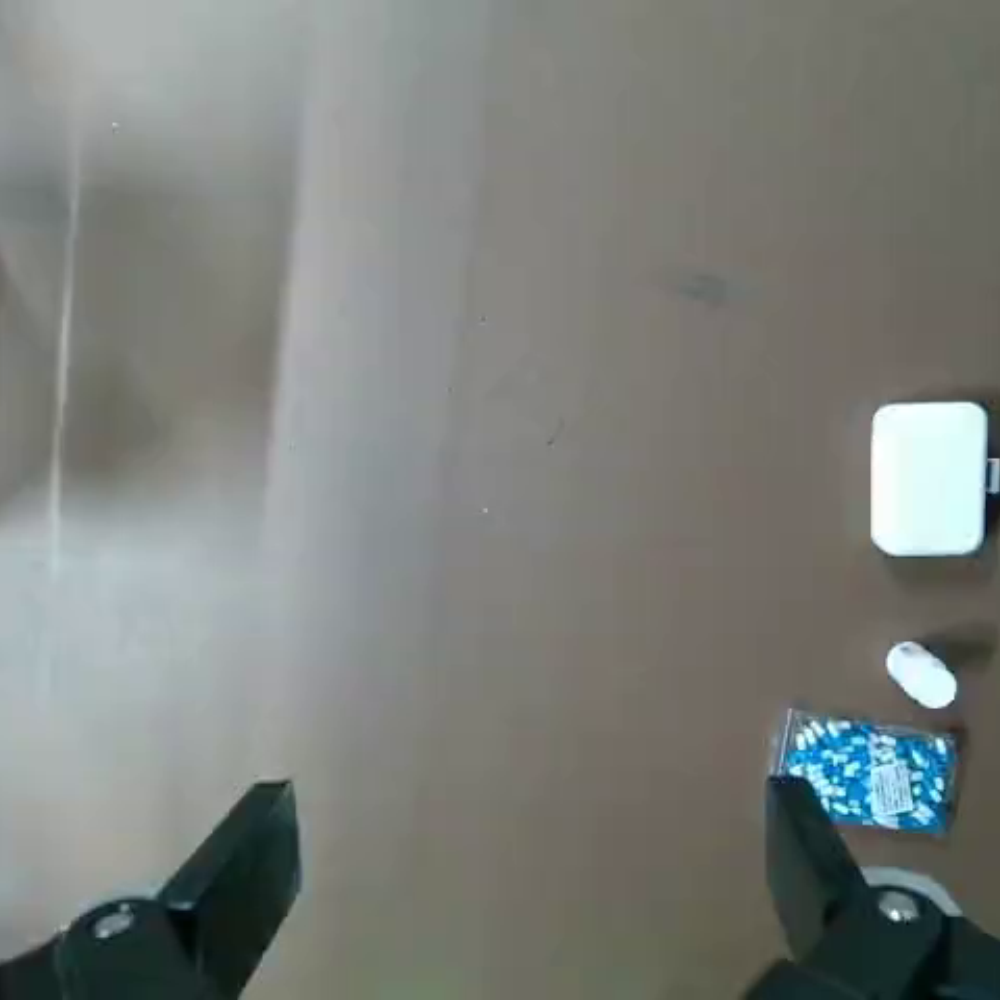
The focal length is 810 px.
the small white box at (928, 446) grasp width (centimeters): 7.8
